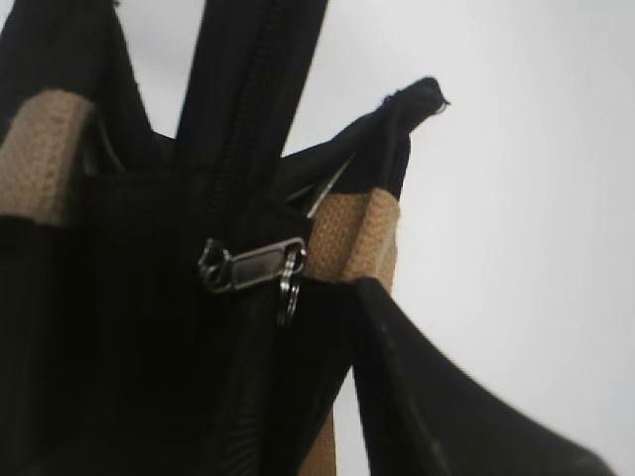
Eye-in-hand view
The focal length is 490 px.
closer to viewer pixel (156,43) vs pixel (471,71) - pixel (156,43)
camera range to pixel (507,83) - 0.41 meters
camera depth of pixel (426,52) - 0.37 meters
pixel (507,83) ↔ pixel (440,120) distance - 0.09 meters
camera depth of pixel (515,327) - 0.36 meters
distance from camera to pixel (317,83) - 0.32 meters
